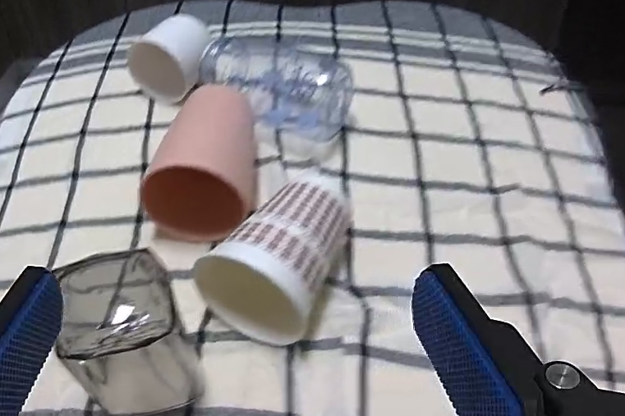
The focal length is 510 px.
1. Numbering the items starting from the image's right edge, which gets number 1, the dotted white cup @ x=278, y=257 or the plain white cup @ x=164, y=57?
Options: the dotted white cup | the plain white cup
the dotted white cup
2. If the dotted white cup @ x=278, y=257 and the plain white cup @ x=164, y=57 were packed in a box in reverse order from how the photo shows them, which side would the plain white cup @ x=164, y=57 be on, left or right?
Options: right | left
right
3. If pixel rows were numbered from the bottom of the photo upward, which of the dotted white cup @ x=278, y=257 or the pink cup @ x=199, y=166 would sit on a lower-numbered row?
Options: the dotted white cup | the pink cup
the dotted white cup
